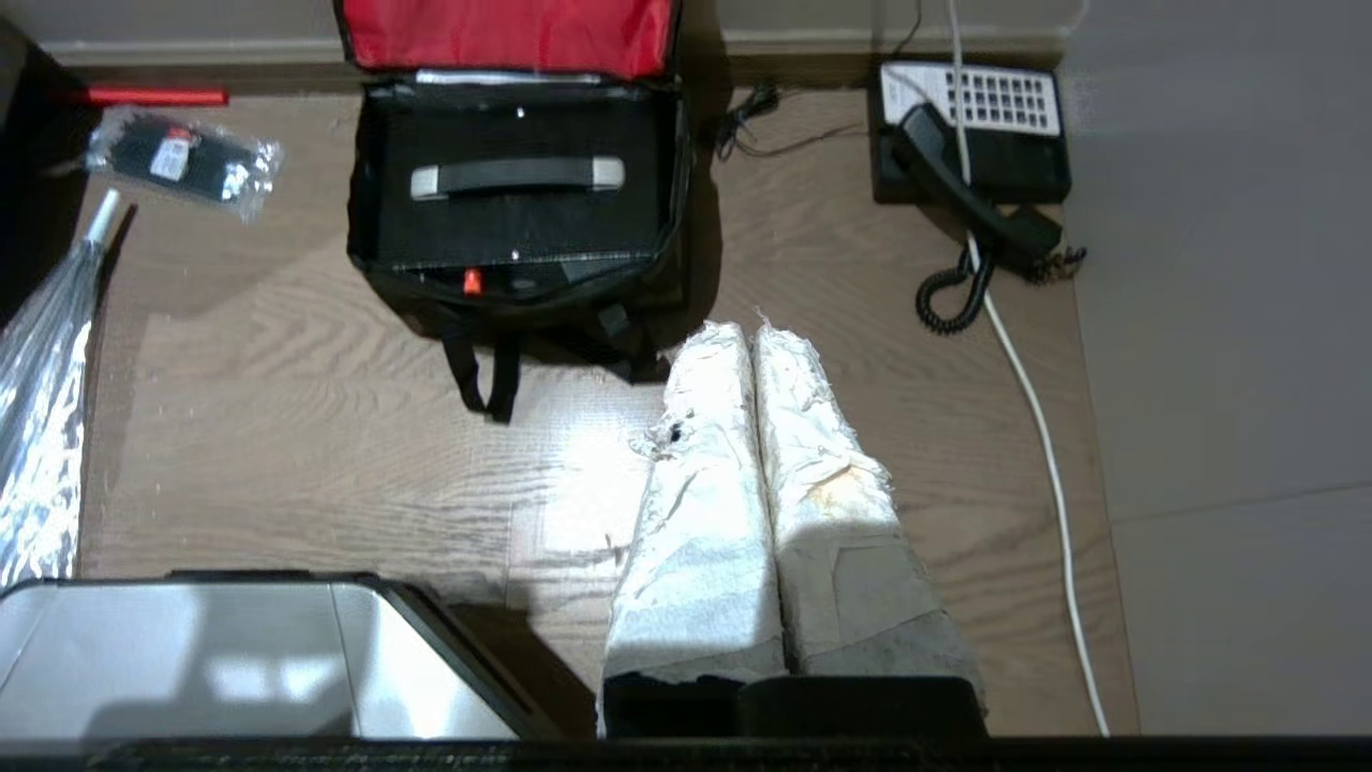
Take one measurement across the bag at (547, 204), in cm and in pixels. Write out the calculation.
True size ≈ 31.1 cm
Edges: (348, 214), (686, 198)
Apparent size = √((686 − 348)² + (214 − 198)²) = 338 px
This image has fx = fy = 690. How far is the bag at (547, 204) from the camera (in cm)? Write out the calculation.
Depth = focal length × true size ÷ apparent size = 690 × 31.1 ÷ 338 = 63.5 cm
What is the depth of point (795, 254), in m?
0.789
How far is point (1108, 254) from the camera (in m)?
0.699
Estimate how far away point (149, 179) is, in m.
0.822
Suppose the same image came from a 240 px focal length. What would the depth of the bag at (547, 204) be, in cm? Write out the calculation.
Depth = focal length × true size ÷ apparent size = 240 × 31.1 ÷ 338 = 22.1 cm
